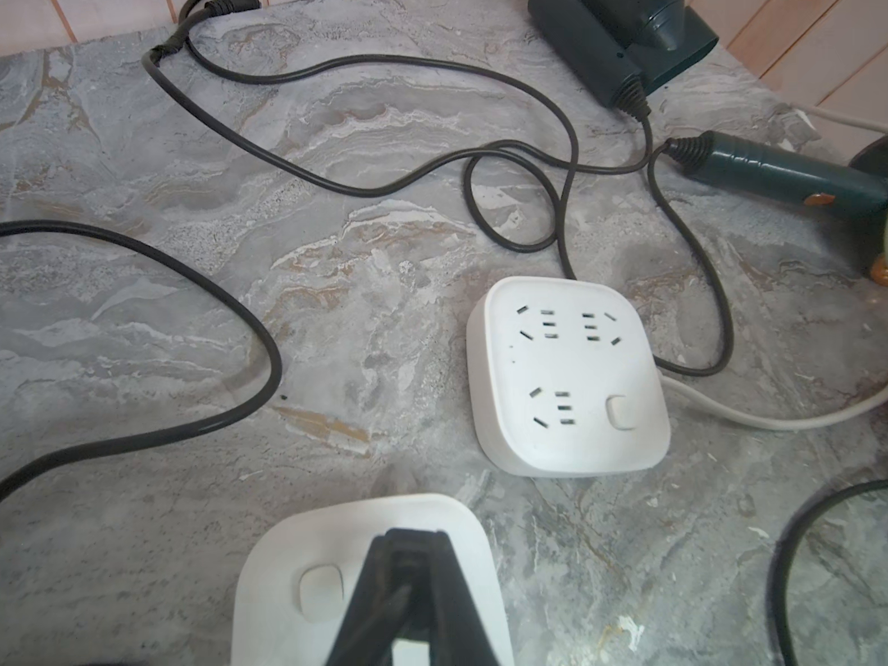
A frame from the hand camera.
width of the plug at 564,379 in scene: 0.100 m.
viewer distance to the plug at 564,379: 0.186 m.
